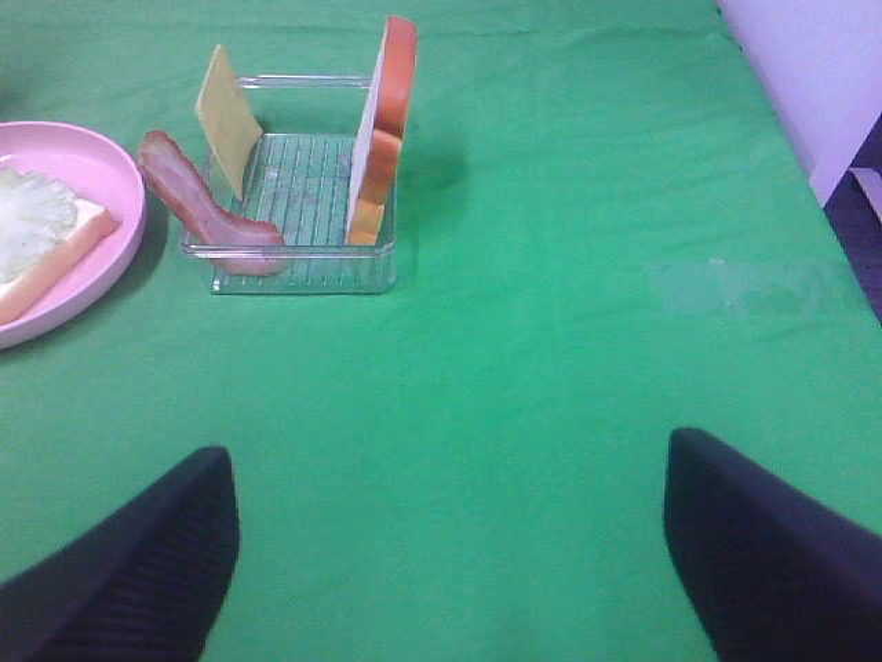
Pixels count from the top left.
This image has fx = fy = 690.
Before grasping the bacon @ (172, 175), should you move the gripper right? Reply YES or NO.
NO
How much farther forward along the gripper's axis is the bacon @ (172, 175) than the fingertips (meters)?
It's 0.329 m.
